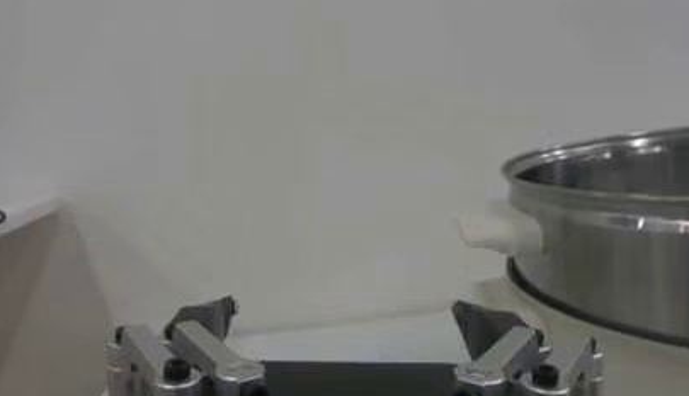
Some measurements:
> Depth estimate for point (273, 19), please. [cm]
65.0 cm
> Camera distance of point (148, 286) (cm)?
70.7 cm
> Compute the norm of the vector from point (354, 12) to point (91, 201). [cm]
39.8 cm
